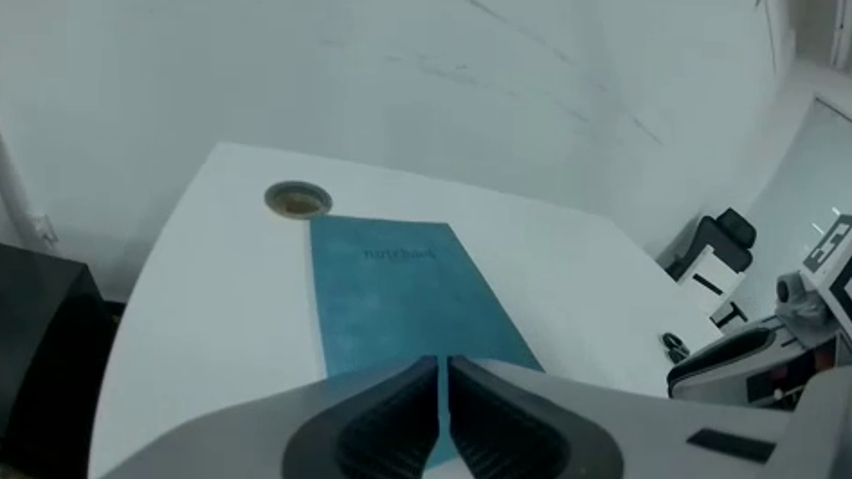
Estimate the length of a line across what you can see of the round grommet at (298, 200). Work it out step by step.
True size ~ 6.5 cm
Edges: (265, 200), (330, 200)
Size in the image = 330 - 265 = 65 px
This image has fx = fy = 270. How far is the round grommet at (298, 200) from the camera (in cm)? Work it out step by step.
Depth = focal length * true size / size in the image = 270 * 6.5 / 65 = 27.0 cm
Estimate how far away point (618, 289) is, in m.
0.38
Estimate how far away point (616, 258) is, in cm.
49.7
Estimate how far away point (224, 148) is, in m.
0.27
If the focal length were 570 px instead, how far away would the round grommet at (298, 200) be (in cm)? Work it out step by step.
Depth = focal length * true size / size in the image = 570 * 6.5 / 65 = 57.0 cm
